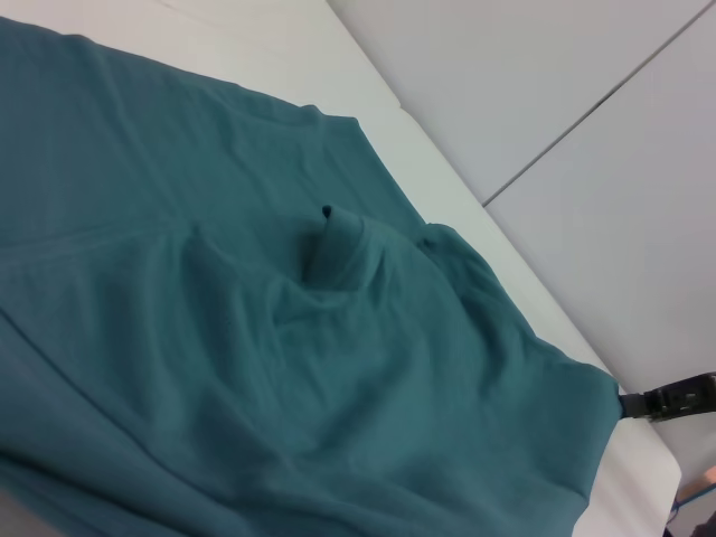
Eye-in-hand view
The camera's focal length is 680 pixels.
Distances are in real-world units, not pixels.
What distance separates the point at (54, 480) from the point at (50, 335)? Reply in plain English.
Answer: Straight-line distance, the point at (54, 480) to the point at (50, 335): 0.061 m.
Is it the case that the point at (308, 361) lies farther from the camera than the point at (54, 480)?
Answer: Yep.
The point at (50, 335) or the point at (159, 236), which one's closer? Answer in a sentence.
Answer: Looking at the point at (159, 236) and the point at (50, 335), the camera sits closer to the point at (50, 335).
